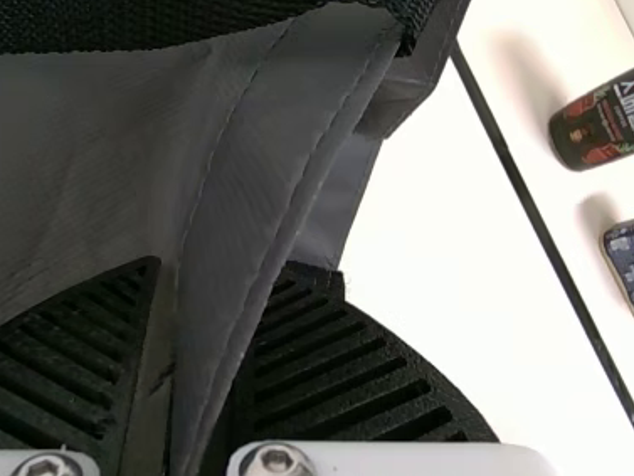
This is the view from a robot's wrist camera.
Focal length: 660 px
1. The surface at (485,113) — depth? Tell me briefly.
The surface at (485,113) sits 57.4 cm from the camera.
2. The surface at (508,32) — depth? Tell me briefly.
The surface at (508,32) sits 62.8 cm from the camera.
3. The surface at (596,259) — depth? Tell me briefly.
The surface at (596,259) sits 60.4 cm from the camera.
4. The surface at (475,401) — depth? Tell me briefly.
The surface at (475,401) sits 47.6 cm from the camera.
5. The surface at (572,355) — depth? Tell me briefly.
The surface at (572,355) sits 54.9 cm from the camera.
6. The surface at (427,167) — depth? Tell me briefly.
The surface at (427,167) sits 51.5 cm from the camera.
